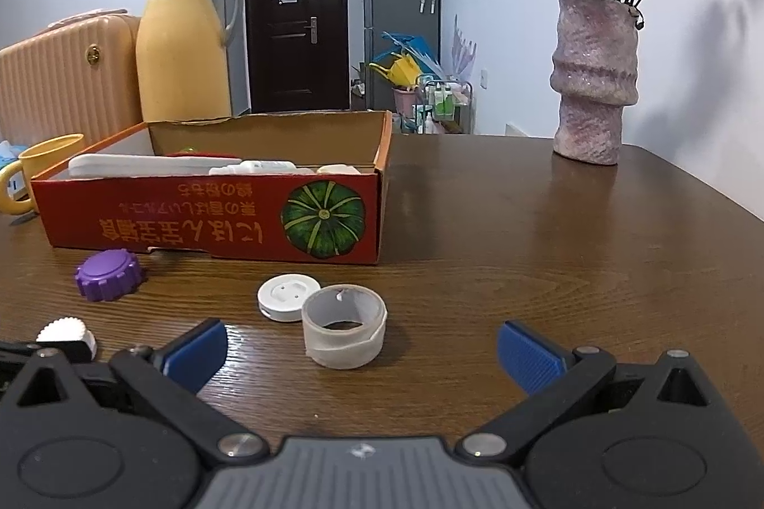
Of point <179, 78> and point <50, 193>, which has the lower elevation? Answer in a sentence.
It's point <50, 193>.

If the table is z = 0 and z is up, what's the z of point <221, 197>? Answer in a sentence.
It's 5.5 centimeters up.

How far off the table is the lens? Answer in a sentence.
It's 15.7 centimeters up.

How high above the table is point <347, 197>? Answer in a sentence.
It's 5.5 centimeters up.

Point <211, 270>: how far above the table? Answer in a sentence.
Its height is 0.0 centimeters.

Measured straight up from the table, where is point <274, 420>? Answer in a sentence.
It's 0.0 centimeters up.

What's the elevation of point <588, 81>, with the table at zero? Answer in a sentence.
Its height is 12.1 centimeters.

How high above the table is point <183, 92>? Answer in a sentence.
Its height is 10.3 centimeters.

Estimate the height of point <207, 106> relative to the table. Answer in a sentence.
Its height is 7.7 centimeters.

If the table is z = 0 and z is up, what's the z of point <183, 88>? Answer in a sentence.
It's 10.8 centimeters up.

